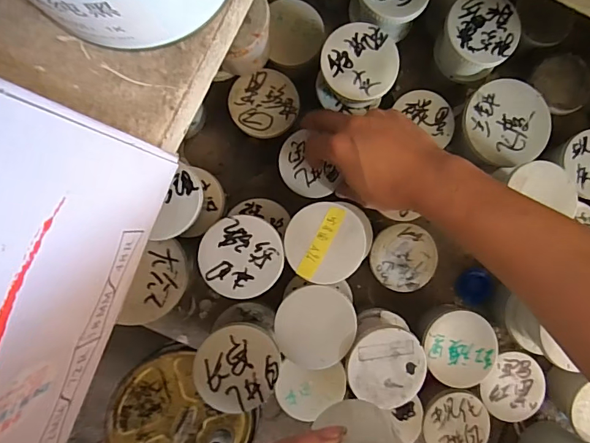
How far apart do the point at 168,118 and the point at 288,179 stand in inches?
9.26

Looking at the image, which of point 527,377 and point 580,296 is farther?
point 527,377

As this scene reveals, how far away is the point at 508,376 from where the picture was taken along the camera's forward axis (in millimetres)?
437

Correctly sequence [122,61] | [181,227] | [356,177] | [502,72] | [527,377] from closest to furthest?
[122,61] → [356,177] → [181,227] → [527,377] → [502,72]

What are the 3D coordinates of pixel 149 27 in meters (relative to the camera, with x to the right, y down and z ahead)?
(-0.066, -0.091, 0.209)

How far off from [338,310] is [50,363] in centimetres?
24.2

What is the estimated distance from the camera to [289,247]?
15.16 inches

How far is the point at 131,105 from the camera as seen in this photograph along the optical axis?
0.229m

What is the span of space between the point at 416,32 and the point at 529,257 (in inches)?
13.88

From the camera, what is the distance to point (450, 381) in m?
0.436

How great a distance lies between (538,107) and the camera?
409 mm

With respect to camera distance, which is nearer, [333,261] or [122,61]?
[122,61]

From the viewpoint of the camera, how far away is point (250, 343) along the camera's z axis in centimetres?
38.7

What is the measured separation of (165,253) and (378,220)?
214mm

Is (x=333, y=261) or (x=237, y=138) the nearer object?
(x=333, y=261)

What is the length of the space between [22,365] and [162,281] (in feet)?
0.918

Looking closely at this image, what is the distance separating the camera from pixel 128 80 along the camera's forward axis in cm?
22.9

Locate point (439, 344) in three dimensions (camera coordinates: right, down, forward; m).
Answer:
(0.154, 0.129, 0.436)

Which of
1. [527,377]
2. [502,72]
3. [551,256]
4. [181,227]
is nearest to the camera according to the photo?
[551,256]

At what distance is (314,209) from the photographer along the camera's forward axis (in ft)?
1.266

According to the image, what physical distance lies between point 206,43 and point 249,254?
8.00 inches

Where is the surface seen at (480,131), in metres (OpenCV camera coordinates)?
(0.195, -0.094, 0.417)

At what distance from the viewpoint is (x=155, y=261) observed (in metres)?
0.441
